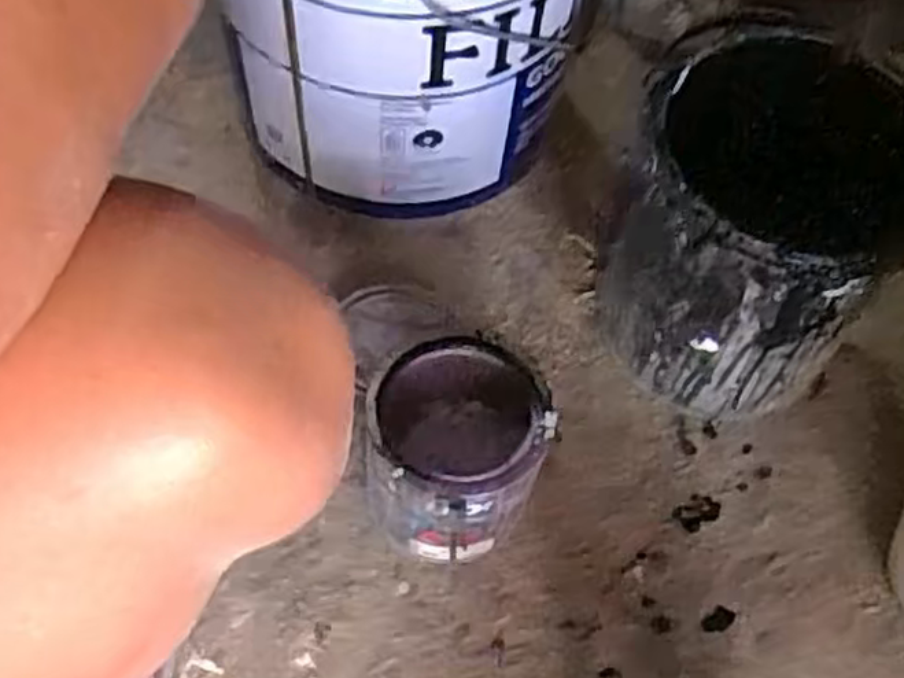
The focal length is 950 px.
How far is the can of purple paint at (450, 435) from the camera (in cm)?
60.0
